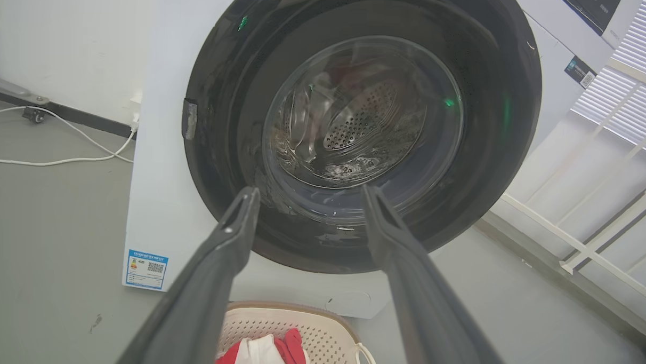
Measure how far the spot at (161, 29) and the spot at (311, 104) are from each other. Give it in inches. ~8.5 in.
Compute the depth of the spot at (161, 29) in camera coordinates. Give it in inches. ~11.4 in.
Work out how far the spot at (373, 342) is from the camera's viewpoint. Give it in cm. ~71.7 cm.
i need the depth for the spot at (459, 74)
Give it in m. ~0.358 m.
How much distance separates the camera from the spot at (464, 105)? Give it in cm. ~38.7 cm.
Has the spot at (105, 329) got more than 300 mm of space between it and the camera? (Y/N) Y.
